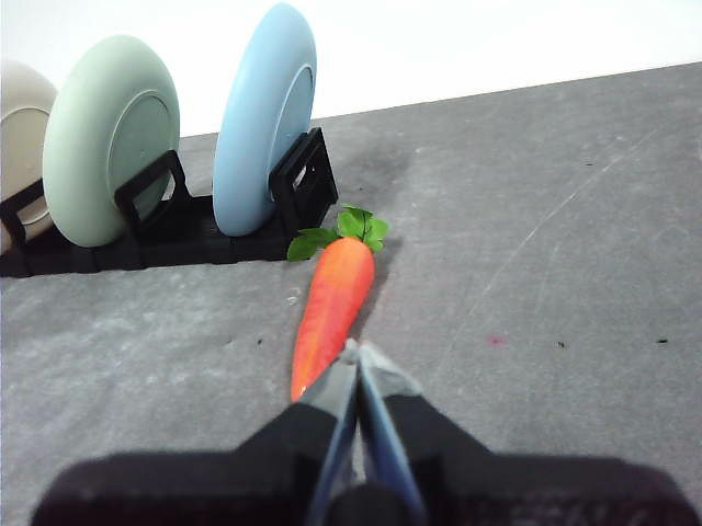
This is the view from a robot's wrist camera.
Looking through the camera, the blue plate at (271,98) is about 13.6 inches away.
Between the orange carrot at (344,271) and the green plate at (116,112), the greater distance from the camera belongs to the green plate.
